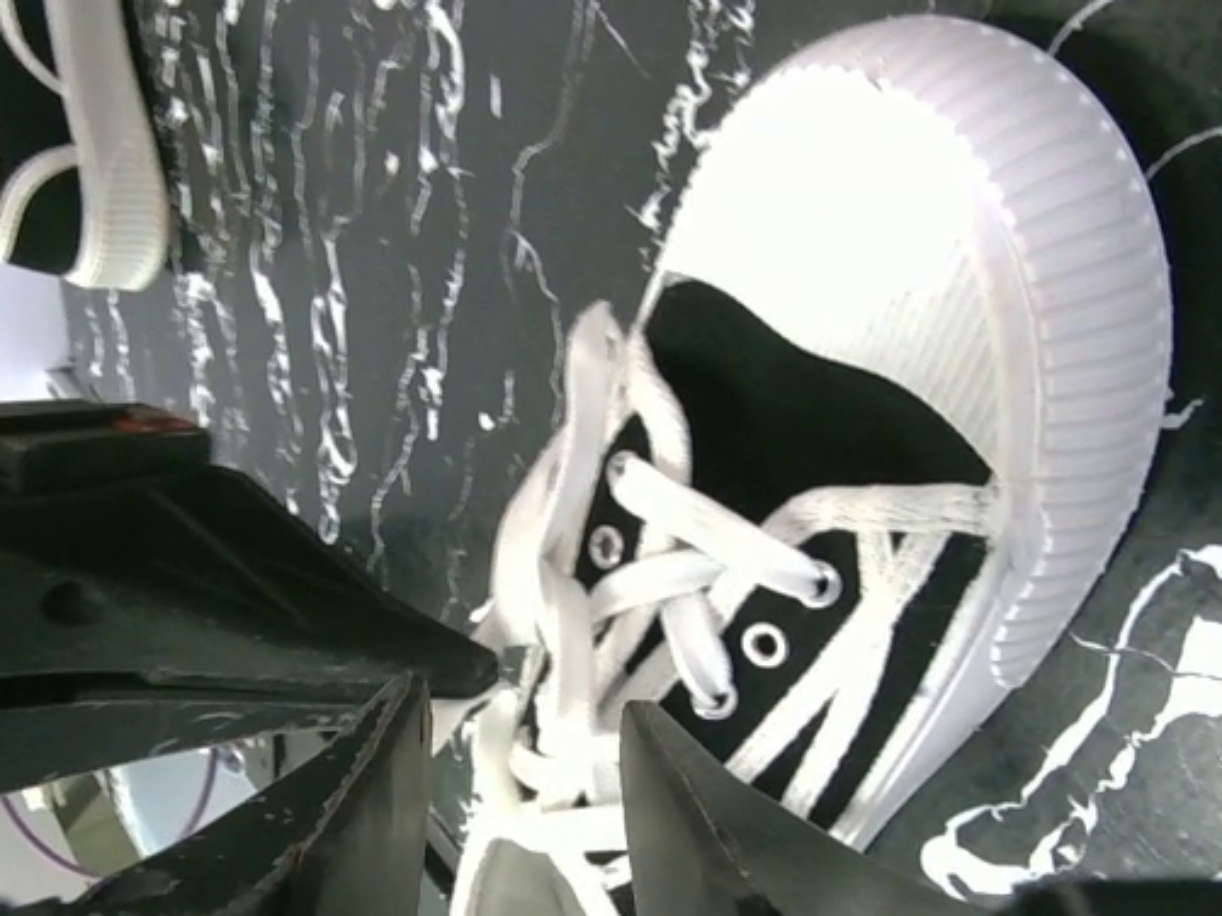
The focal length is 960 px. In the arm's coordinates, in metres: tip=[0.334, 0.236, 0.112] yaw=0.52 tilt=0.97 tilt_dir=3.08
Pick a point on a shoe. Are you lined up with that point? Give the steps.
Shoe: at (827, 496)
Where the gripper would land if lowered vertically: (739, 625)
Offset right in the image ≈ 0.012 m
Offset up in the image ≈ 0.028 m
Image right, in the arm's axes = (cos(yaw), sin(yaw)) = (cos(0.52), sin(0.52)) = (0.868, 0.497)
Image up, in the arm's axes = (-sin(yaw), cos(yaw)) = (-0.497, 0.868)
Move = offset right × image right + offset up × image up = 0.012 × (0.868, 0.497) + 0.028 × (-0.497, 0.868) = (-0.003, 0.030) m
Goal = tip + move = (0.334, 0.236) + (-0.003, 0.030) = (0.331, 0.266) m
Distance to move = √((-0.003)² + 0.030²) = 0.030 m
Lined up (within 0.02 m)? 0.030 ≥ 0.02, so no
